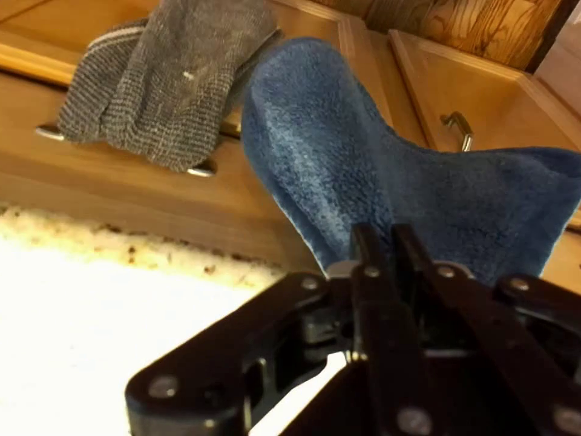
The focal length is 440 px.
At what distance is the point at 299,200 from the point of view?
0.195 metres

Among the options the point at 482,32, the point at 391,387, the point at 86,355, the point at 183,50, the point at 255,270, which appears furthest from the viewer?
the point at 482,32

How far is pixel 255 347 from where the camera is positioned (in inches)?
3.80

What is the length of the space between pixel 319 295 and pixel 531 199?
136mm

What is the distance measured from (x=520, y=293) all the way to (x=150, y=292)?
19.6 cm

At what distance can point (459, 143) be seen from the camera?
0.488m

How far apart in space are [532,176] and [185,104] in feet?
0.803

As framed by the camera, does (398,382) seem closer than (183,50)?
Yes

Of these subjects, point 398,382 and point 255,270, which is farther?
point 255,270

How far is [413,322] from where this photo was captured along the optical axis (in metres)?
0.098

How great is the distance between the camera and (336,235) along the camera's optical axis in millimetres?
180

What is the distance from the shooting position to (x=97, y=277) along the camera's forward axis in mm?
246

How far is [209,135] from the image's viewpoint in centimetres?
33.1

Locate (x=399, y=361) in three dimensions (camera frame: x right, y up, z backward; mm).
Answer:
(21, -27, -83)

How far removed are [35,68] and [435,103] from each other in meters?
0.466

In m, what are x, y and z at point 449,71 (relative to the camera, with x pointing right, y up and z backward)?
(0.278, 0.256, -0.767)

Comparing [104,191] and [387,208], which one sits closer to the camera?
[387,208]

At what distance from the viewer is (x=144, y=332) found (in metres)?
0.277

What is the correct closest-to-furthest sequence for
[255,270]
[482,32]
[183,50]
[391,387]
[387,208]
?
[391,387] < [387,208] < [255,270] < [183,50] < [482,32]

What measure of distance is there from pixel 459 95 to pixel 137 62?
1.636 feet

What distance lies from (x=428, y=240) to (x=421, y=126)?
1.295ft

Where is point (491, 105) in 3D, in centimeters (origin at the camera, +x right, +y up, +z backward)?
(31.2, 17.4, -68.1)

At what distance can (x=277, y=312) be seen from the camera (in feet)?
0.352
